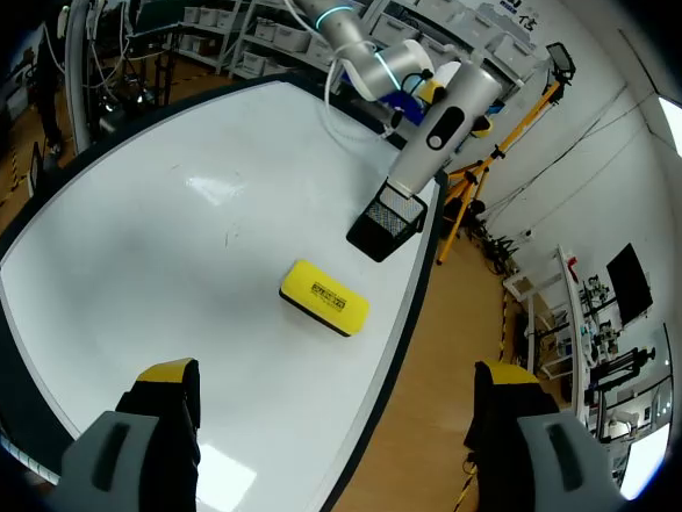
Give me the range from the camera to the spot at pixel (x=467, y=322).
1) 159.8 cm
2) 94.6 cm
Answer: 1
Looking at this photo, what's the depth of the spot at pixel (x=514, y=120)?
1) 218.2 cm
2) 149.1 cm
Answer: 2
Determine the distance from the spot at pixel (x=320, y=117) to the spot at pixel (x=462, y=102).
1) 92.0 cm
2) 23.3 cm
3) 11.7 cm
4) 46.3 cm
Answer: 4
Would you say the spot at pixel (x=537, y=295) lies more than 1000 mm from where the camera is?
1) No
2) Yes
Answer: 2
